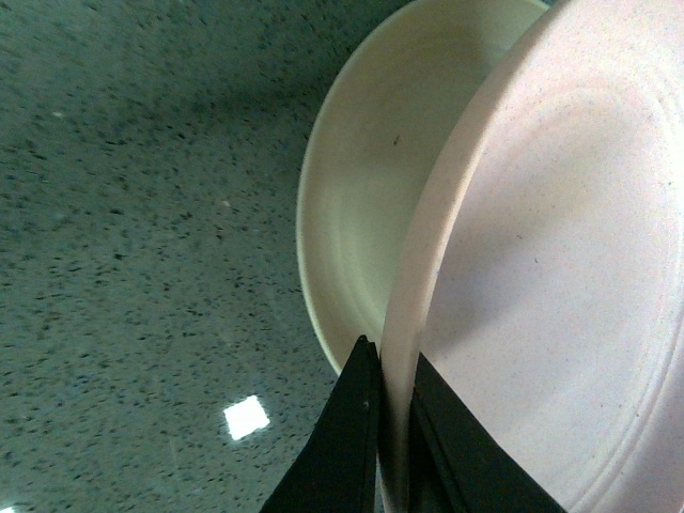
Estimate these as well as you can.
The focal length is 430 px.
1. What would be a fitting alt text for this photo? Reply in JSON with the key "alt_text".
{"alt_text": "Close-up of a pale pink dish held by a black gripper above a speckled surface"}
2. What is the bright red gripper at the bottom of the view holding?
The gripper is black, not bright red, and it's holding the rim of a pale pink dish.
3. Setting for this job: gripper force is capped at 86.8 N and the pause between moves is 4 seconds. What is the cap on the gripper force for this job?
86.8 N
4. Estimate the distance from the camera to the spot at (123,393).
The range from the camera to the spot at (123,393) is 16.2cm.
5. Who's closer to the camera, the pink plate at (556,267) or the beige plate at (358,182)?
Of the pink plate at (556,267) and the beige plate at (358,182), the shallower in depth is the pink plate.
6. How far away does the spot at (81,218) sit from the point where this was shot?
From where the picture was taken, the spot at (81,218) is about 15.3cm away.
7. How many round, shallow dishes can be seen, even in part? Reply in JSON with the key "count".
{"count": 2}
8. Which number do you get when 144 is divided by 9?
Dividing 144 by 9 gives 16.
